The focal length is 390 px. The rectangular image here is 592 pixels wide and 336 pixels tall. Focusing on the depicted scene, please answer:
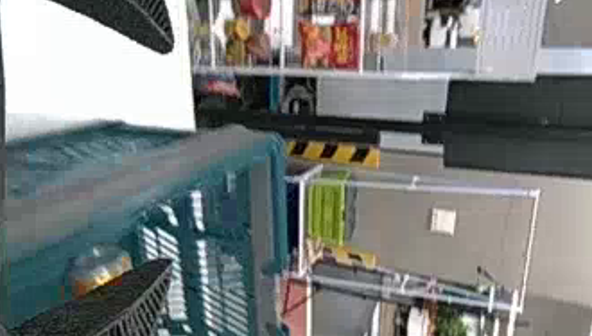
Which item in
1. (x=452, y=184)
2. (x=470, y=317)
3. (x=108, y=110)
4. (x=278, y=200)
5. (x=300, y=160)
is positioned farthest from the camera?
(x=470, y=317)

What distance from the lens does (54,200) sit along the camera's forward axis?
0.24m

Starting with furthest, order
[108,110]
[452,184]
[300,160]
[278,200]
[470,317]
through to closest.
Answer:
[470,317], [300,160], [452,184], [108,110], [278,200]

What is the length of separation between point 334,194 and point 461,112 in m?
0.86

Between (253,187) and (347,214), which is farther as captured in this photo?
(347,214)

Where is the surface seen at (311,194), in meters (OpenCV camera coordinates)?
(0.083, 0.138, 2.023)

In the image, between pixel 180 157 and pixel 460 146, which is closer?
pixel 180 157

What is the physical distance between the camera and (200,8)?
56.49 inches

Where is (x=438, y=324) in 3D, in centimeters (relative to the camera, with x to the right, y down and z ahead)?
(204.6, 223.7, 545.7)

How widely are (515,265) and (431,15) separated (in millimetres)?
6194

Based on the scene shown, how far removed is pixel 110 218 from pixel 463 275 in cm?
220.9

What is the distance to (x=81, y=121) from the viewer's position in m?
0.54

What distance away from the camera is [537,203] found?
5.632 feet

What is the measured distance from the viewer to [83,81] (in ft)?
1.75

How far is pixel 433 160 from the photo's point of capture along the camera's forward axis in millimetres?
2025

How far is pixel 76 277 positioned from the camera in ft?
1.73

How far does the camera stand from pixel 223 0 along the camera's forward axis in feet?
4.67

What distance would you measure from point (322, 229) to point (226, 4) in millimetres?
1173

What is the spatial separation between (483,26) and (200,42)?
102.1cm

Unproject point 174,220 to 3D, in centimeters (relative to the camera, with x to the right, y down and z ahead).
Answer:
(-16.5, 7.1, 55.5)

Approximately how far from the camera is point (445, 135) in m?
1.25

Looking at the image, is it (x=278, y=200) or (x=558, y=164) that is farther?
(x=558, y=164)

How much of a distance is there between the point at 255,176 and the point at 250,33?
1.17 meters
